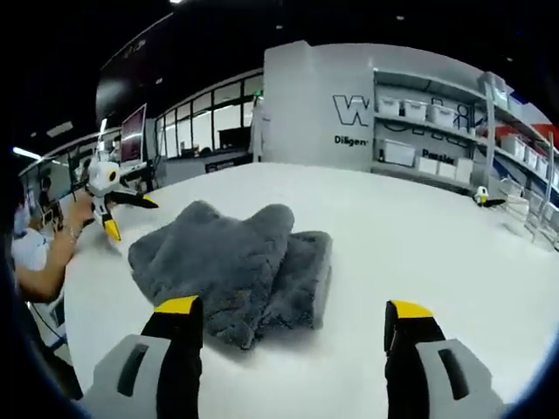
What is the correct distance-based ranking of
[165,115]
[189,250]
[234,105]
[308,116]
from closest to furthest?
[189,250], [308,116], [234,105], [165,115]

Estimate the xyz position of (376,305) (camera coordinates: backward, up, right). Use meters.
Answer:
(-0.178, -0.101, 0.098)

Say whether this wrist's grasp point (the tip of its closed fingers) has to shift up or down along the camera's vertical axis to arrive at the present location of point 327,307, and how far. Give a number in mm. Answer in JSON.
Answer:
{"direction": "down", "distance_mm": 43}

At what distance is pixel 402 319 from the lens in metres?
0.073

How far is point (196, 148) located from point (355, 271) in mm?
2593

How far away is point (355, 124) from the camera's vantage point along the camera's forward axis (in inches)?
89.25

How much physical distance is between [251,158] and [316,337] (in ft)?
9.480

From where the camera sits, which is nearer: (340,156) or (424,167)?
(424,167)

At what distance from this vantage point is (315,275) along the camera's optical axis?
6.26 inches

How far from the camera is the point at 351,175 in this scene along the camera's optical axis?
864 mm

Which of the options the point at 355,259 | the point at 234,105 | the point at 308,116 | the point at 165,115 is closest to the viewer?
the point at 355,259

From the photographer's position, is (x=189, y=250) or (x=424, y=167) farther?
(x=424, y=167)

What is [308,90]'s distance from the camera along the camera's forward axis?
2.283 metres

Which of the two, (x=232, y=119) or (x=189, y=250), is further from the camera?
(x=232, y=119)

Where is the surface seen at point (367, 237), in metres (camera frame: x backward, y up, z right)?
(-0.318, -0.037, 0.142)

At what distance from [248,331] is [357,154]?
2697 millimetres

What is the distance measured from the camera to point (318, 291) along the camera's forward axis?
0.142 meters

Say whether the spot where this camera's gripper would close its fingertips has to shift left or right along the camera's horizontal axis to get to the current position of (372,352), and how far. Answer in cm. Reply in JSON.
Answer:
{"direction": "right", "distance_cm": 6.5}

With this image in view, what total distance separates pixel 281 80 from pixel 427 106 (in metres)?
2.136

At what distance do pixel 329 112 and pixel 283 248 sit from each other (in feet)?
8.954

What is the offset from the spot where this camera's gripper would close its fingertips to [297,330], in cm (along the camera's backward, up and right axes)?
(-2.9, -5.5, -0.4)

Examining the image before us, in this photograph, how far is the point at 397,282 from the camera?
0.683 ft

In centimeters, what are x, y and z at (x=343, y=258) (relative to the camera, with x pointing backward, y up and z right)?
(-26.4, -6.2, 8.0)

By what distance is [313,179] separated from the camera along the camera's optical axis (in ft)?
2.435

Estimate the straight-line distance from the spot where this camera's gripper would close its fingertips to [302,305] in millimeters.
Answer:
15

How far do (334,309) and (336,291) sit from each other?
0.027 metres

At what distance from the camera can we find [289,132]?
2634 millimetres
